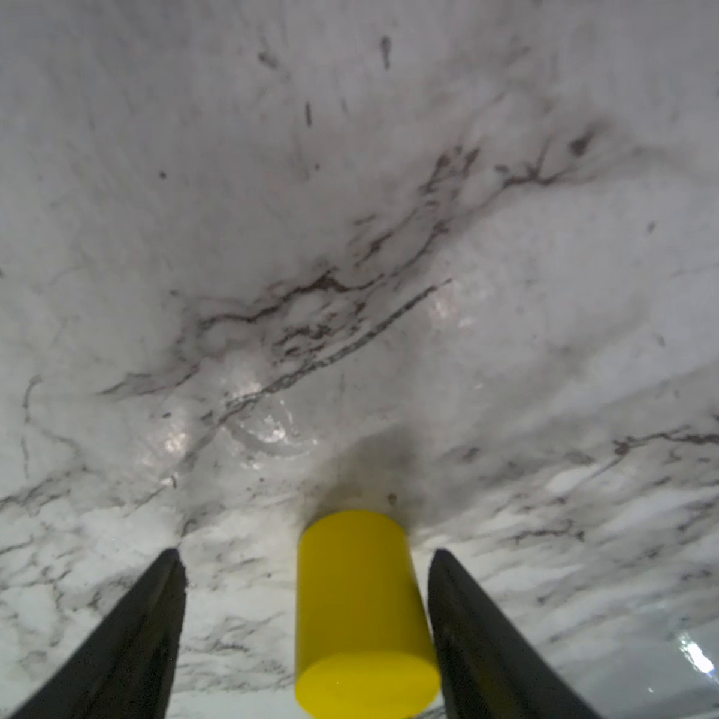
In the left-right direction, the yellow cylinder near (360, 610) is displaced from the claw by 1.1 centimetres right.
